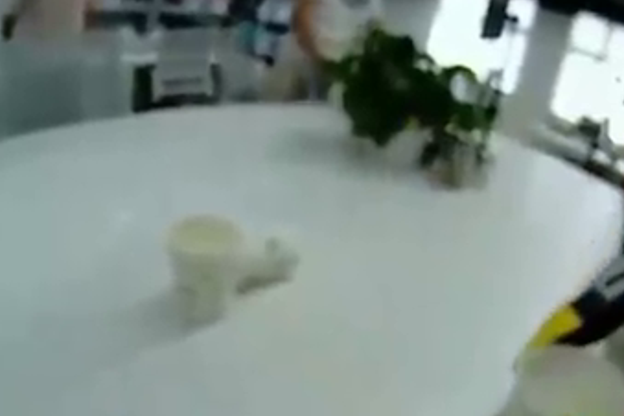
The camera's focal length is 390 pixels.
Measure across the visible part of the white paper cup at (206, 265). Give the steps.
Physical size ≈ 10.3 cm
Opposite edges: (206, 216), (206, 323)
Apparent size = 323 − 216 = 107 px
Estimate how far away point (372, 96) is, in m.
0.788
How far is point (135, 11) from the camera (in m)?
3.594
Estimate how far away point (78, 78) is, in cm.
80.1
